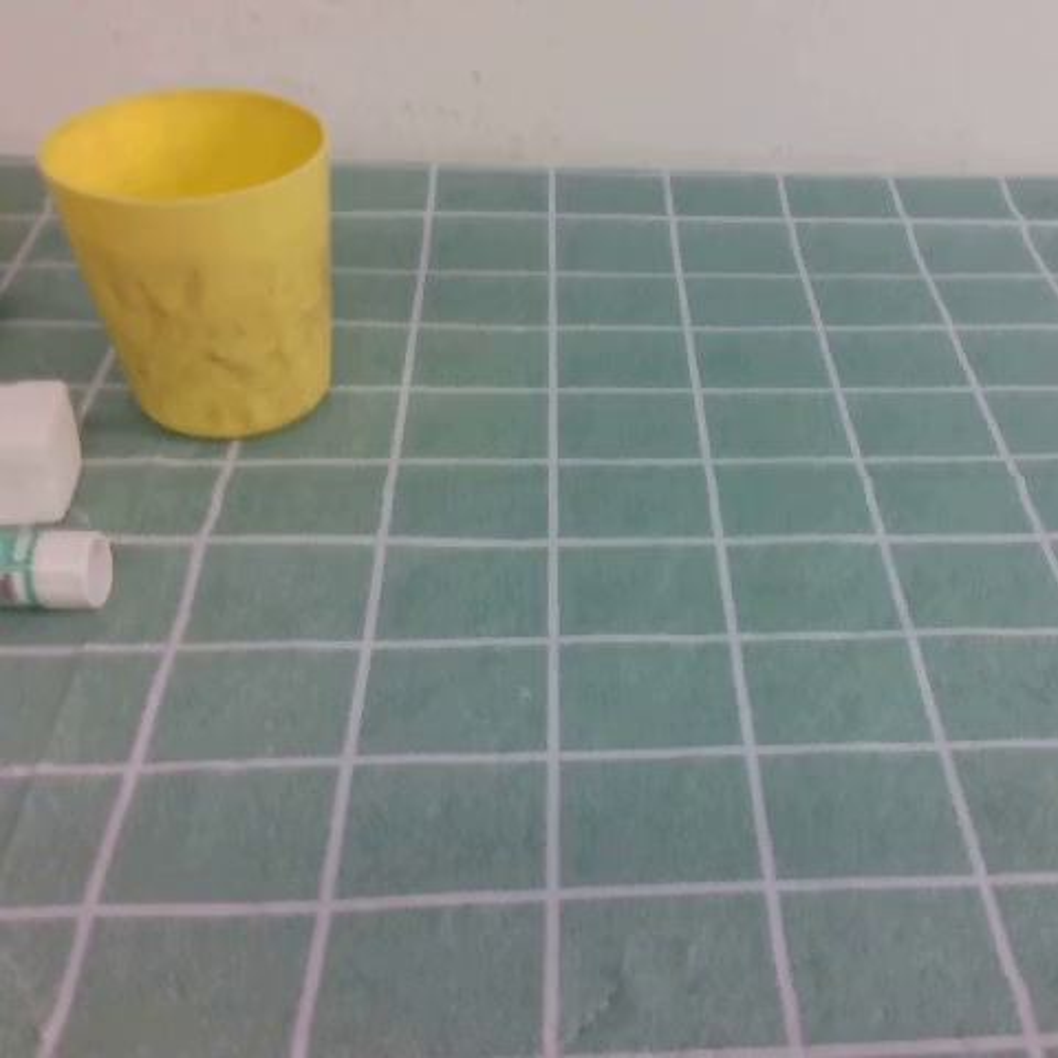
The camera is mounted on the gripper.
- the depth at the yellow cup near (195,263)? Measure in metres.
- about 0.369 m
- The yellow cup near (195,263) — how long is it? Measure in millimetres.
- about 107 mm
